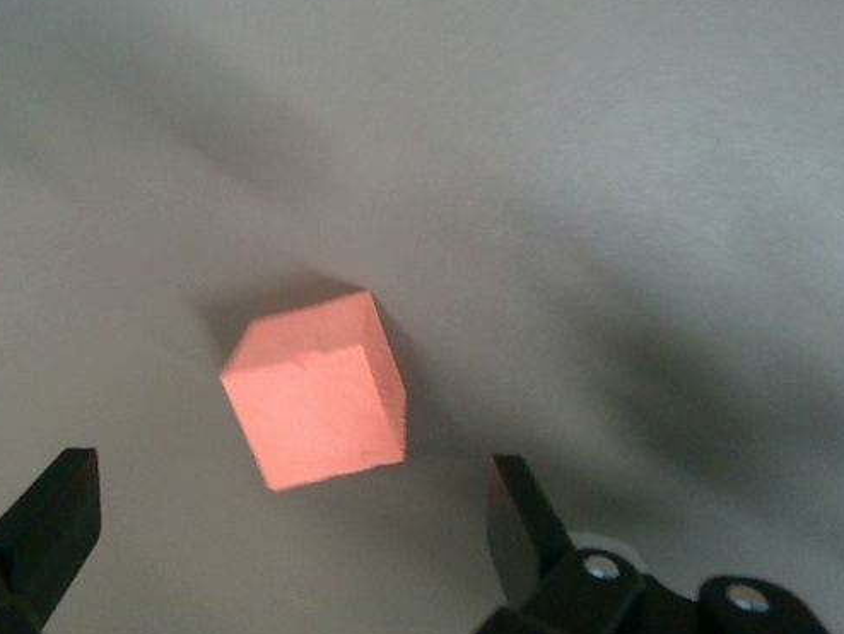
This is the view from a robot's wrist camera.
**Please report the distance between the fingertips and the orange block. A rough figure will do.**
10 centimeters

